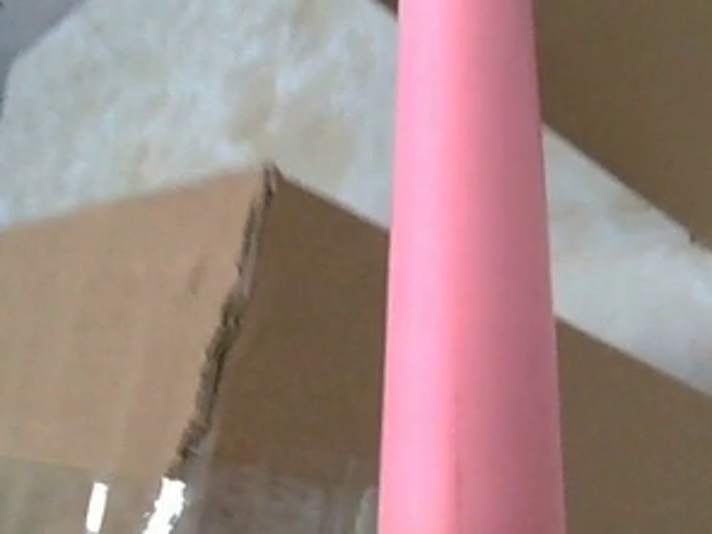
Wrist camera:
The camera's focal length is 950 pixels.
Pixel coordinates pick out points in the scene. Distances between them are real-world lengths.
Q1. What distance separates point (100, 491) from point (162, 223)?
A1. 4.2cm.

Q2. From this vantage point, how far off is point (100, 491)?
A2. 14.0cm.

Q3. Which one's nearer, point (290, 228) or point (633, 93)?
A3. Point (290, 228).

